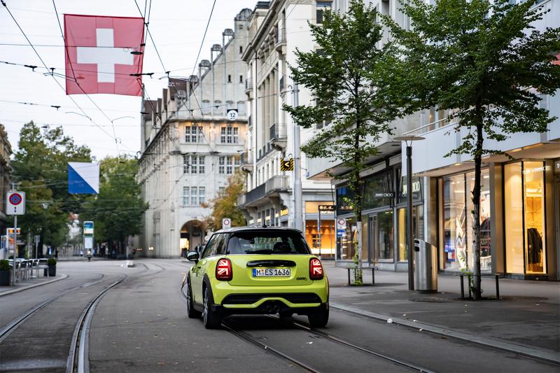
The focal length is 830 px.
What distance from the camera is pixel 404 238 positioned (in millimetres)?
36594

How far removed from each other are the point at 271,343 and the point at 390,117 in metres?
13.9

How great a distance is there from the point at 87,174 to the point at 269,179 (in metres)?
17.3

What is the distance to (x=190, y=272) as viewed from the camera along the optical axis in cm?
1470

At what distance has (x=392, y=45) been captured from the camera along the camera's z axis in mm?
23703

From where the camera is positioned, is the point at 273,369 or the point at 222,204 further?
the point at 222,204

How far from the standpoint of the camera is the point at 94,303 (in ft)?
61.9

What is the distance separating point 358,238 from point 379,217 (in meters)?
16.1

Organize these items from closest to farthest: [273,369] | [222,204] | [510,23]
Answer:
[273,369] → [510,23] → [222,204]

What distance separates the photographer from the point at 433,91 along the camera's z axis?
17328 mm

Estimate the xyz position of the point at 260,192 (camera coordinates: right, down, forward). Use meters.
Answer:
(-1.53, 0.43, 63.44)

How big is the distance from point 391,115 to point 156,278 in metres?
14.7

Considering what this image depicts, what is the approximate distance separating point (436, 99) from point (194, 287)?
22.2ft

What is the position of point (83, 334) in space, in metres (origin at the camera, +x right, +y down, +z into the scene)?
(-2.82, 2.13, 11.86)

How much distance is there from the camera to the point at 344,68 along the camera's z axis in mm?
23844

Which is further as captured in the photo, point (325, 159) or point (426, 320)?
point (325, 159)

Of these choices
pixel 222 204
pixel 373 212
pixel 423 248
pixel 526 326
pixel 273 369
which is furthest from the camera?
pixel 222 204

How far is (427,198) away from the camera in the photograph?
32.9m

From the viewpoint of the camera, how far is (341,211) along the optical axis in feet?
157

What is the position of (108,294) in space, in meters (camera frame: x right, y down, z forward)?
(-4.68, 2.96, 22.50)

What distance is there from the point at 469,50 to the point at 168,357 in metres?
10.1

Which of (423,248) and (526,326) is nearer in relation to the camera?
(526,326)

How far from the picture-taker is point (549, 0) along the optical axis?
2128 cm
